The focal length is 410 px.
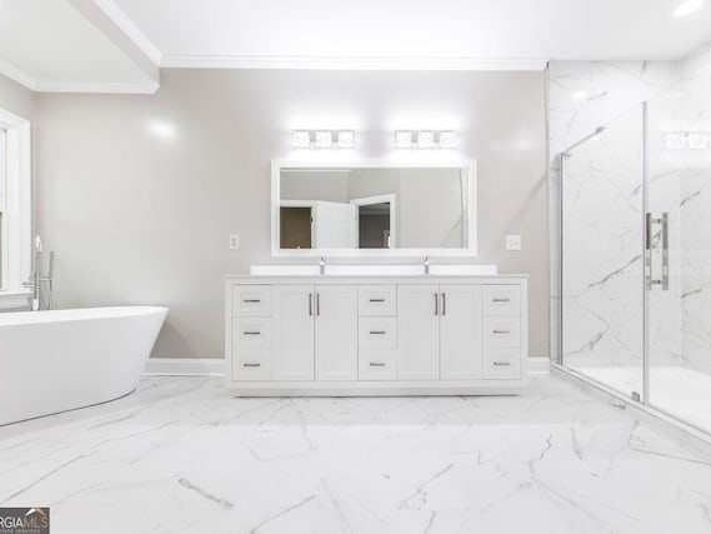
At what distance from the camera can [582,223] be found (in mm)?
3011

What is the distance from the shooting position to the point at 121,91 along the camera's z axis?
320 centimetres

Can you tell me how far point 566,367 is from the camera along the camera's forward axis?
3.03m

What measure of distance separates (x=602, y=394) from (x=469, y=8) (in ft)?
8.23

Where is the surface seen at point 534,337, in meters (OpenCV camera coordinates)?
(1.39, 0.54, 3.16)

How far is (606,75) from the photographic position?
3145 millimetres

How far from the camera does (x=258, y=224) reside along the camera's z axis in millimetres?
3197

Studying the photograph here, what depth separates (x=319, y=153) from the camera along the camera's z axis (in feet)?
10.5

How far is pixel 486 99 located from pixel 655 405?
2.35 meters

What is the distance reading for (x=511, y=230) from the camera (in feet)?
10.4

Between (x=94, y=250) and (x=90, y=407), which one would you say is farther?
(x=94, y=250)

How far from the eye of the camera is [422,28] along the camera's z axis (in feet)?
8.96

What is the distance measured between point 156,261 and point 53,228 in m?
0.82

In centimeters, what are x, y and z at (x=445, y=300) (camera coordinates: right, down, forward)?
(57, 21, 260)

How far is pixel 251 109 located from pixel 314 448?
249 centimetres

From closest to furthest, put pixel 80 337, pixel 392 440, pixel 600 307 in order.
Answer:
1. pixel 392 440
2. pixel 80 337
3. pixel 600 307

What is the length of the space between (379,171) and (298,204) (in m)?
0.67

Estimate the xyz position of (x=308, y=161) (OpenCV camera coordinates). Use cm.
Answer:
(-36, -80, 317)

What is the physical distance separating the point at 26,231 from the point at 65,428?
175 cm

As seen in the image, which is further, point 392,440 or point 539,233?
point 539,233

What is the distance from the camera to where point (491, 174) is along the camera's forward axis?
125 inches

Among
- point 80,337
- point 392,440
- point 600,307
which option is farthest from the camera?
point 600,307

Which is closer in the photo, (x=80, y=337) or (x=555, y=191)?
(x=80, y=337)
